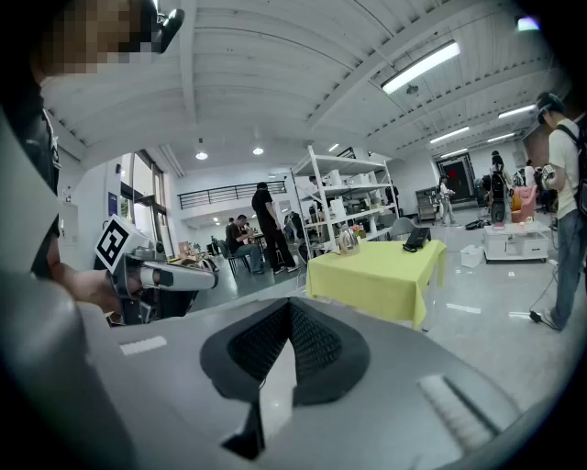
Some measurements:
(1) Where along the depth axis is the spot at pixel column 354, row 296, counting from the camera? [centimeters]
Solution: 73.3cm
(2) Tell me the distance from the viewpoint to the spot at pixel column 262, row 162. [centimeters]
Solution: 747.6cm
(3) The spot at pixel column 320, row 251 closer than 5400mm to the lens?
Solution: Yes
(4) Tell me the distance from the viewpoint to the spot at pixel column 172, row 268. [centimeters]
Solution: 15.4cm
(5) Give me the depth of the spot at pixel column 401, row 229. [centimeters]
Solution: 197.0cm
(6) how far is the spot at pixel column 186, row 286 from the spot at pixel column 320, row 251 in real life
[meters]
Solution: 2.135m
